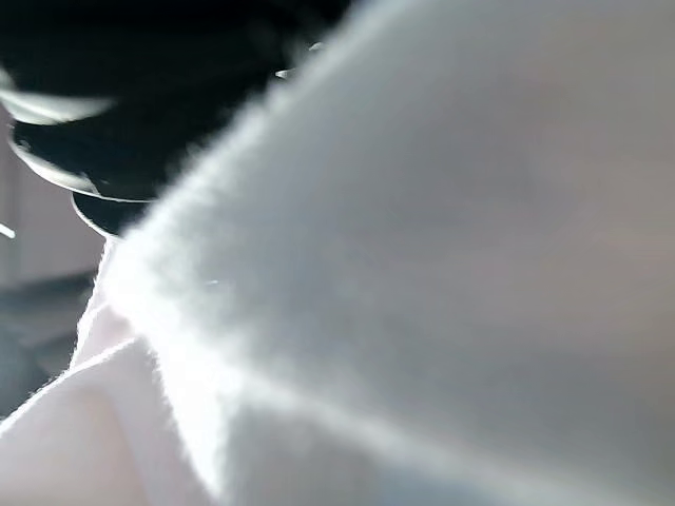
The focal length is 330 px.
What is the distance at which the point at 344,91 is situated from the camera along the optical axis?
0.154 ft

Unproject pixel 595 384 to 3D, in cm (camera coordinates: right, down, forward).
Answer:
(2.9, 1.2, 3.5)

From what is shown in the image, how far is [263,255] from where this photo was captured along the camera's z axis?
0.161 feet

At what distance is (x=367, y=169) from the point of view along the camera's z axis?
45 mm

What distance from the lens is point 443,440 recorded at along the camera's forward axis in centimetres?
3.8

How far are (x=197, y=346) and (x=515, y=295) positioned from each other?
0.041 metres

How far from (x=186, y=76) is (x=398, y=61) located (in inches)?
1.37

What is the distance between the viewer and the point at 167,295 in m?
0.050

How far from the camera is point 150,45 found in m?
0.054

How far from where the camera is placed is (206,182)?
56mm

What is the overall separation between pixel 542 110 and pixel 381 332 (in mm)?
35

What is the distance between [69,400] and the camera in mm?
52

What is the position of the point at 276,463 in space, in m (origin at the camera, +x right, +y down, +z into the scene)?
(-0.007, 0.032, 0.055)

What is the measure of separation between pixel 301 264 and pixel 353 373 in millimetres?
17

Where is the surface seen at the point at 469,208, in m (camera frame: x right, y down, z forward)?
(0.018, -0.007, 0.042)

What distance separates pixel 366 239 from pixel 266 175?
1.9 cm

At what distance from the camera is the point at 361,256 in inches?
1.74
